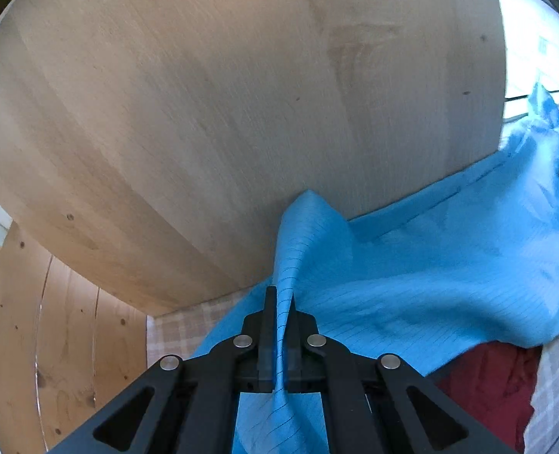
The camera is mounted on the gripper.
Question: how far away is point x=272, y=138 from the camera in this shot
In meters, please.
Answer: 0.133

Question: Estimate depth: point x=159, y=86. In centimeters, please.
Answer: 9.6

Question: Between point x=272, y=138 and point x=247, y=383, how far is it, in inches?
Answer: 4.9

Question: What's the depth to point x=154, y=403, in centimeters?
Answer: 4.6

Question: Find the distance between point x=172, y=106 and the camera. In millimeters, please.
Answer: 107

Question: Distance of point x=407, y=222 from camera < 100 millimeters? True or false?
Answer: false

